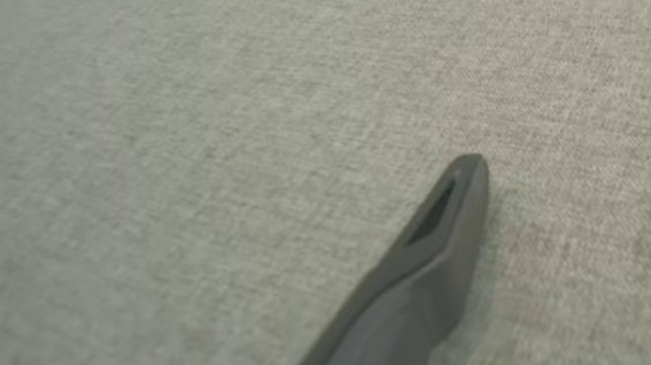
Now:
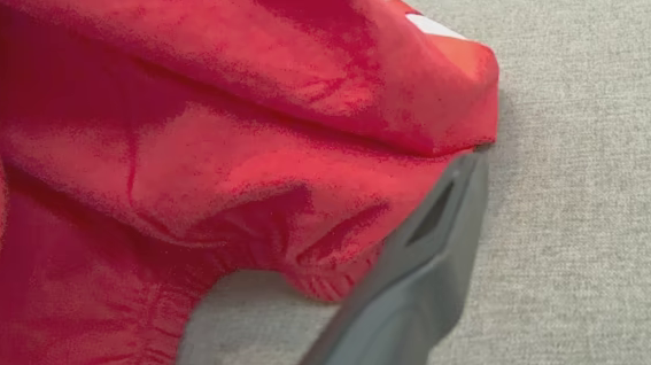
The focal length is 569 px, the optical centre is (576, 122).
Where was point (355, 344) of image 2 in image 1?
on the gripper
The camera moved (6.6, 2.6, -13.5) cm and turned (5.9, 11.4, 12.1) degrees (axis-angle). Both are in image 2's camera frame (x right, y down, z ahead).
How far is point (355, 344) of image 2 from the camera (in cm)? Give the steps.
Match in image 1: it moves with the camera, so can't triangulate
Depth by eye ≈ 6.8 cm
